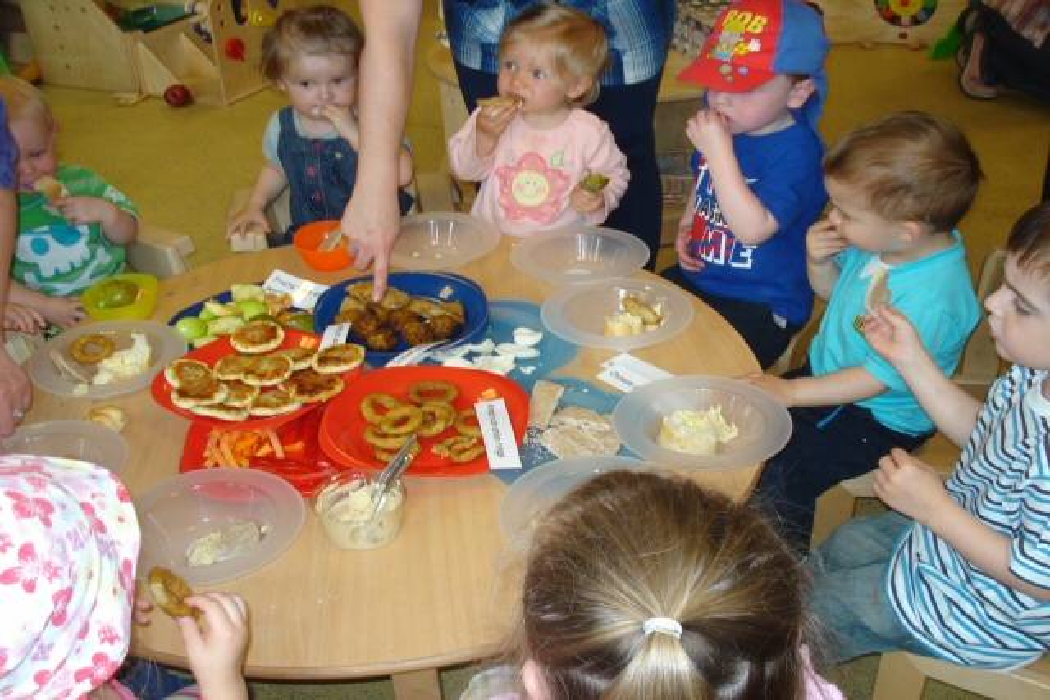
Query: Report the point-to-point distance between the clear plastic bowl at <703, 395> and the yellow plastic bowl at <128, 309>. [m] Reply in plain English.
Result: About 0.71 m, straight-line.
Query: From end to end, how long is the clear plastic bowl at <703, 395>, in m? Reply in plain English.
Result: Around 0.19 m, longest side.
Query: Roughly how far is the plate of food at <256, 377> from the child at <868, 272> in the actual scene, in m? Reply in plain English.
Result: Best guess: 0.76 m.
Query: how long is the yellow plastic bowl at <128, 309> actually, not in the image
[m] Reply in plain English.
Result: It measures roughly 0.09 m.
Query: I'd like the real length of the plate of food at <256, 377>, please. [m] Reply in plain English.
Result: close to 0.23 m
